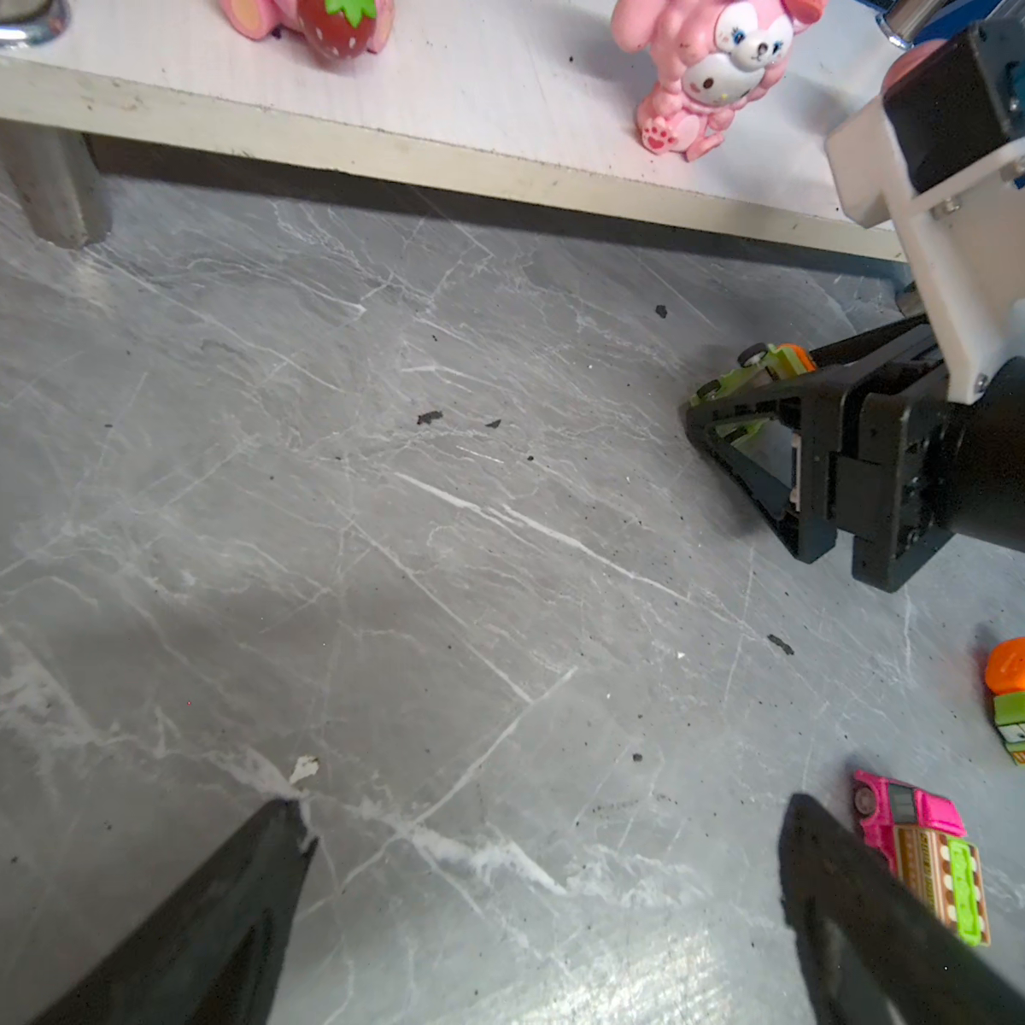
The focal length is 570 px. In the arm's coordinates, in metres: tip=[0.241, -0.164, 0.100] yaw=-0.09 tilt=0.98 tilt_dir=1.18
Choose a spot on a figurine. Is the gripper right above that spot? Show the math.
Figurine: at (718, 44)
Going straight down, the gripper lands at: (413, 820)
Offset right in the image ≈ 0.054 m
Offset up in the image ≈ 0.209 m
Image right, in the arm's axes = (cos(yaw), sin(yaw)) = (cos(-0.09), sin(-0.09)) = (0.996, -0.090)
Image up, in the arm's axes = (-sin(yaw), cos(yaw)) = (0.090, 0.996)
Move = offset right · image right + offset up · image up = 0.054 · (0.996, -0.090) + 0.209 · (0.090, 0.996) = (0.073, 0.203) m
Goal = tip + move = (0.241, -0.164) + (0.073, 0.203) = (0.314, 0.039) m
Distance to move = √(0.073² + 0.203²) = 0.216 m
Lined up (within 0.02 m)? 0.216 ≥ 0.02, so no
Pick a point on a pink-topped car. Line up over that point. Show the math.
Pink-topped car: at (889, 802)
Going straight down, the gripper lands at: (413, 820)
Offset right in the image ≈ 0.175 m
Offset up in the image ≈ 0.003 m
Image right, in the arm's axes = (cos(yaw), sin(yaw)) = (cos(-0.09), sin(-0.09)) = (0.996, -0.090)
Image up, in the arm's axes = (-sin(yaw), cos(yaw)) = (0.090, 0.996)
Move = offset right · image right + offset up · image up = 0.175 · (0.996, -0.090) + 0.003 · (0.090, 0.996) = (0.175, -0.013) m
Goal = tip + move = (0.241, -0.164) + (0.175, -0.013) = (0.416, -0.177) m
Distance to move = √(0.175² + (-0.013)²) = 0.175 m
Already lined up (within 0.02 m)? 0.175 ≥ 0.02, so no
